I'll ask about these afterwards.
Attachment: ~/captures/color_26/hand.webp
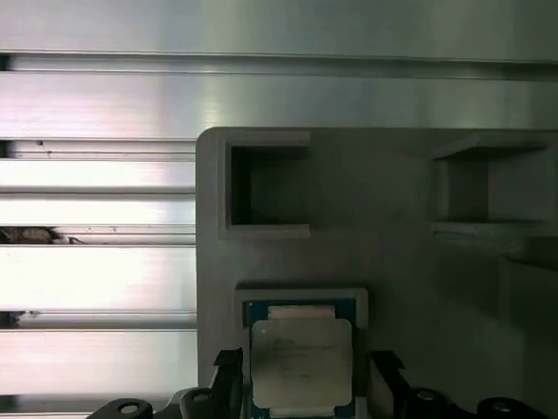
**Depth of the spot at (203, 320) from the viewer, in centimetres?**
17.6 centimetres from the camera.

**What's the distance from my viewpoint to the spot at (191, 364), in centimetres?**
Roughly 18.2 centimetres.

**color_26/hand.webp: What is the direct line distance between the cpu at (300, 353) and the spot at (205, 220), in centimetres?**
I get 7.1 centimetres.

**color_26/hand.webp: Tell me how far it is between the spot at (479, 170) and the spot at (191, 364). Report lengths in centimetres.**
About 16.1 centimetres.

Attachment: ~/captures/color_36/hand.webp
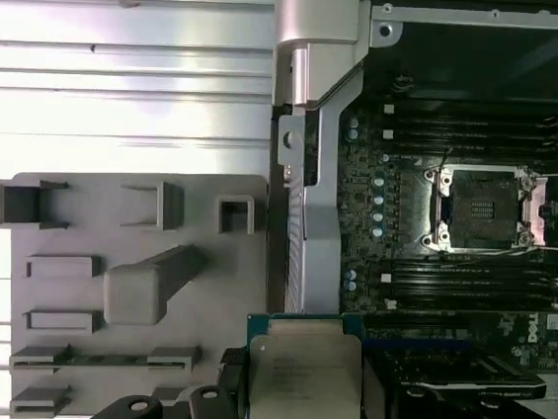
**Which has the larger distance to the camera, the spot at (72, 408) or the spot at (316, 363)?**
It would be the spot at (72, 408).

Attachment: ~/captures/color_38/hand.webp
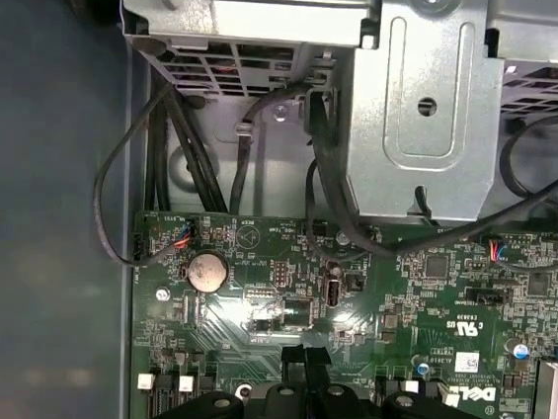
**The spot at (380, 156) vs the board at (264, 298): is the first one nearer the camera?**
yes

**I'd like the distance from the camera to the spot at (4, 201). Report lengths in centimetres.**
Maybe 11.1 centimetres.

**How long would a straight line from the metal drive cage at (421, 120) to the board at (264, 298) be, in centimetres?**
About 13.0 centimetres, straight-line.

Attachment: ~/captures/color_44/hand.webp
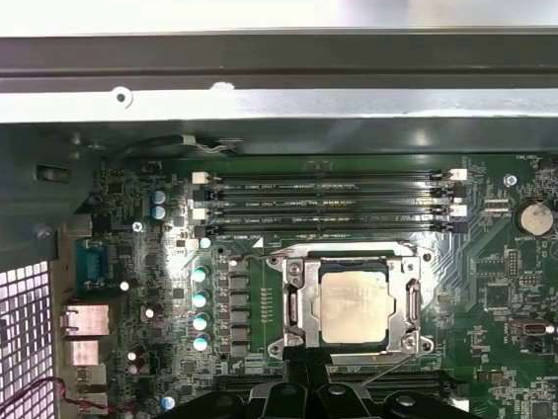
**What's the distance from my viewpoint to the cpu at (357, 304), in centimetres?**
Looks like 23.7 centimetres.

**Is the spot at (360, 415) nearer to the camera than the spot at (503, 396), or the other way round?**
The spot at (360, 415) is nearer the lens.

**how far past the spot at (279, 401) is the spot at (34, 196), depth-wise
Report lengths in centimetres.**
By about 4.6 centimetres.

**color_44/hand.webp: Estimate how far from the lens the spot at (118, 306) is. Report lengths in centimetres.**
About 23.2 centimetres.

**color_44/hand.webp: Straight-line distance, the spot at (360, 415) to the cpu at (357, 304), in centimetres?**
Estimated: 13.9 centimetres.

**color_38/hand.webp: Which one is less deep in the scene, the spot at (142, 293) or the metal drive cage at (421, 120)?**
The metal drive cage at (421, 120) is in front.

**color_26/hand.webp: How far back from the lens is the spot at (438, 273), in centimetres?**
Roughly 17.9 centimetres from the viewpoint.

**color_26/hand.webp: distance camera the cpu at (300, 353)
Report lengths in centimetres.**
The depth is 16.3 centimetres.

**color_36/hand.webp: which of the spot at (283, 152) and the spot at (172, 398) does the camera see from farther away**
That's the spot at (172, 398).

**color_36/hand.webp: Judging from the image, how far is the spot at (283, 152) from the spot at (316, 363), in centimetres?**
That's roughly 9.7 centimetres.

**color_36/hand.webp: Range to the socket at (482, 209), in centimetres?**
About 33.0 centimetres.

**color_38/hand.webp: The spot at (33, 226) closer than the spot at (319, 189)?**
yes

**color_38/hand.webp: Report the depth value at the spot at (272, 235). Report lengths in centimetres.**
The depth is 21.2 centimetres.

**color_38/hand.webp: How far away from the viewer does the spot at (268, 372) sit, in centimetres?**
It's roughly 21.7 centimetres from the lens.

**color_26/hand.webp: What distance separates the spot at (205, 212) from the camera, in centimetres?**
17.6 centimetres from the camera.

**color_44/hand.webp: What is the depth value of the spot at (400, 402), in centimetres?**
The spot at (400, 402) sits about 10.9 centimetres away.

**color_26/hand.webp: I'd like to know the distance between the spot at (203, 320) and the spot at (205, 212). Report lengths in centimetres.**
~4.9 centimetres

